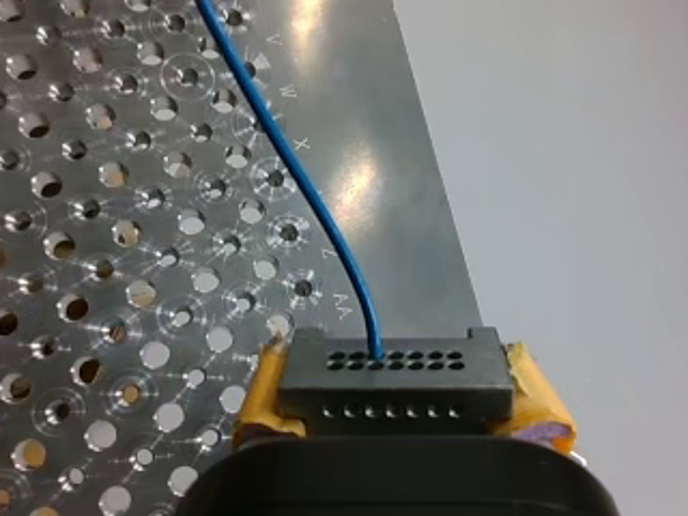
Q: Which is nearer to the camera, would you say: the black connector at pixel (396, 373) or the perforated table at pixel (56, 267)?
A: black connector
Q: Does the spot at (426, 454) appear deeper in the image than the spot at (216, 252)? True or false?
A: False.
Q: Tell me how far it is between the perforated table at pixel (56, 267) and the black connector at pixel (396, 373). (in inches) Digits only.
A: 5.3
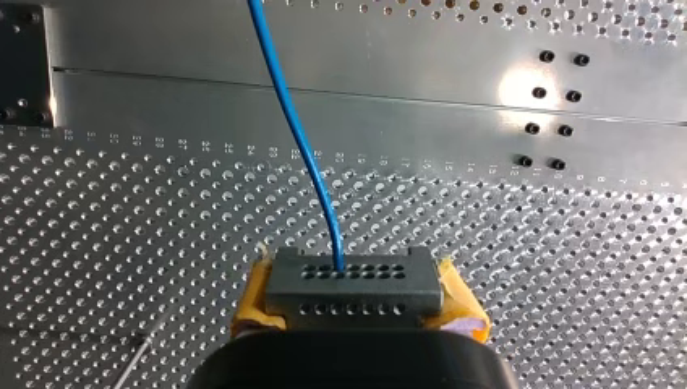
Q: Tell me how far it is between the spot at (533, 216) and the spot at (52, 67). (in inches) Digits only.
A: 17.5
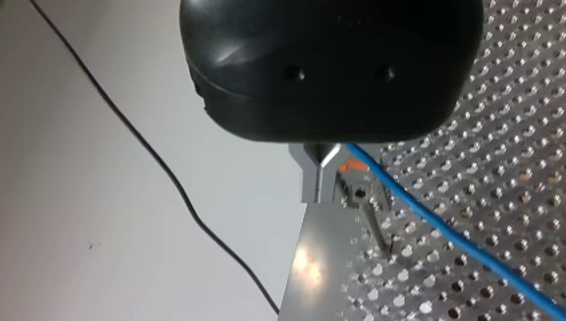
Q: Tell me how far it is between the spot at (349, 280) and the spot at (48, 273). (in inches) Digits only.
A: 48.2
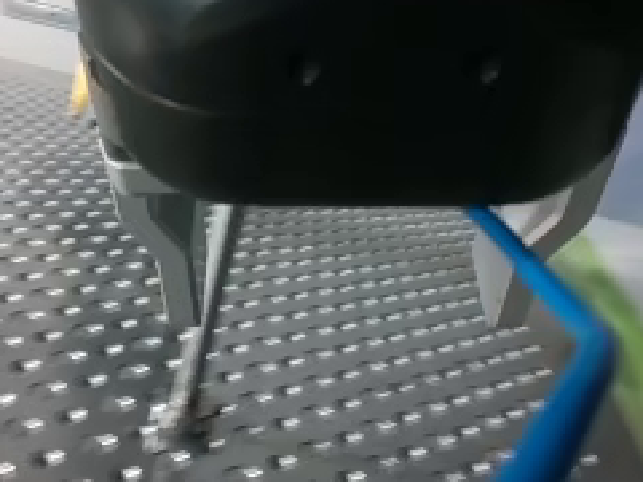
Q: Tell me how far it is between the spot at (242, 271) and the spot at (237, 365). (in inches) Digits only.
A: 3.3
